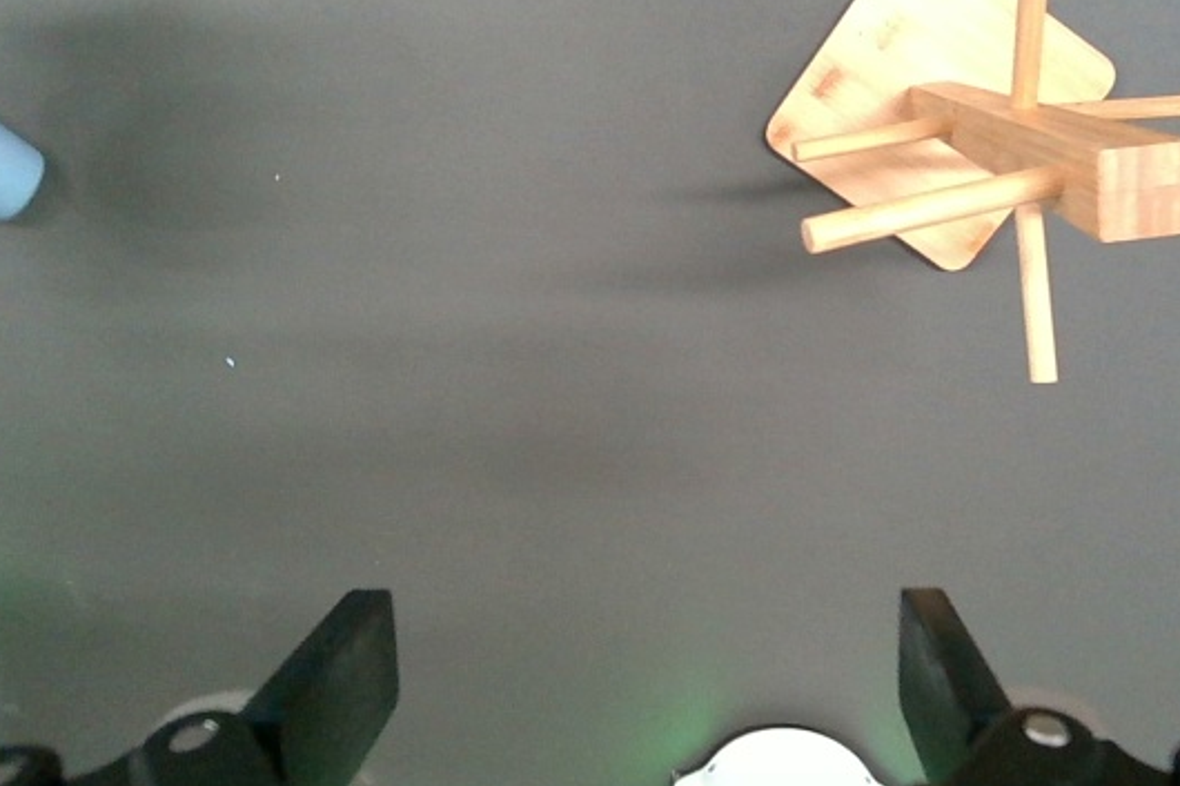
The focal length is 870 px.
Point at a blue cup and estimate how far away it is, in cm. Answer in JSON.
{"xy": [5, 165], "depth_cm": 57.2}
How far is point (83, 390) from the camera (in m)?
0.66
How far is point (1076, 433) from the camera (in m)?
0.59
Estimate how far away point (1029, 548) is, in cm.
62.3
